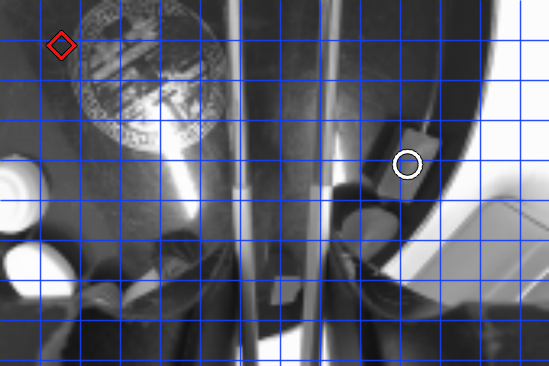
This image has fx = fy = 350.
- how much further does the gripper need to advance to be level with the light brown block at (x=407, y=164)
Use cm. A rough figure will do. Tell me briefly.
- Estimated 4 centimeters.
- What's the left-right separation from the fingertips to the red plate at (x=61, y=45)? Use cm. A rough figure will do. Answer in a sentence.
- It's 10 centimeters left.
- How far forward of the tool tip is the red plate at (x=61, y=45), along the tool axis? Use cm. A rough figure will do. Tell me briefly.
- Around 6 centimeters to go.
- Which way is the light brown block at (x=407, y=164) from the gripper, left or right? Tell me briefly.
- The light brown block at (x=407, y=164)? right.
